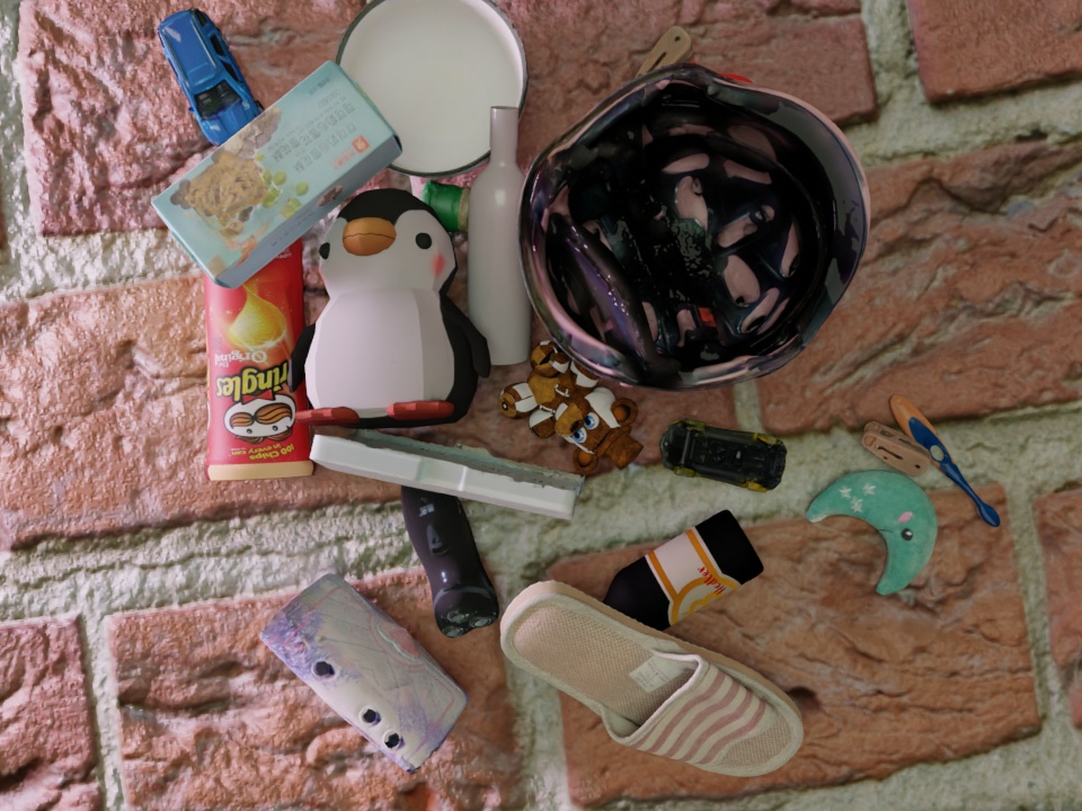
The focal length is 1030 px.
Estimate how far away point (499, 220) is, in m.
0.782
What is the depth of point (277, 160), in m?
0.746
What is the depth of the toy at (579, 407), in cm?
83.6
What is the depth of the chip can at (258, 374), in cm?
83.5
